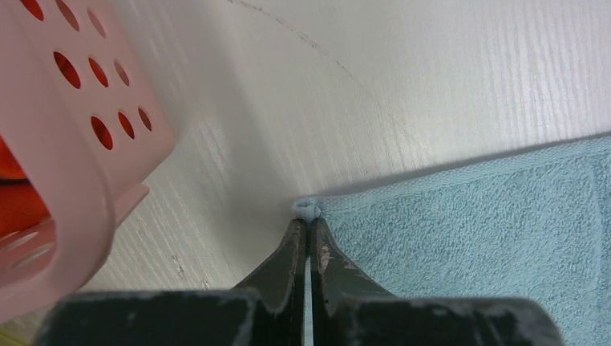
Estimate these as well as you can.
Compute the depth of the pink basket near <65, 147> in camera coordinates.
~5.7 cm
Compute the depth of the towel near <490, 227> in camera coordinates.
~15.2 cm
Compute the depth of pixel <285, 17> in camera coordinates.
~12.4 cm
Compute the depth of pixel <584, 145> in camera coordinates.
~14.4 cm
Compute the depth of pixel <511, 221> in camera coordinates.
~15.2 cm
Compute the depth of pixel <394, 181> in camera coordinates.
~14.6 cm
